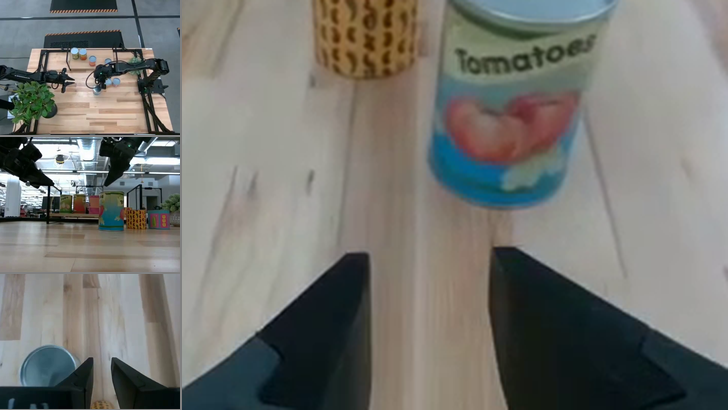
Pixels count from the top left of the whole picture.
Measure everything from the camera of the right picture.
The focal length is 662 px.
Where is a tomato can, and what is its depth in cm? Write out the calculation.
Location: (519, 76)
Endpoints: (439, 62), (588, 85)
Apparent span = √((588 − 439)² + (85 − 62)²) = 151 px
Actual span ≈ 6.0 cm
Depth = focal length × actual span ÷ apparent span = 662 × 6.0 ÷ 151 = 26.3 cm
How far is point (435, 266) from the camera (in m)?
0.277
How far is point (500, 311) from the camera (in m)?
0.098
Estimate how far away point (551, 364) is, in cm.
7.8
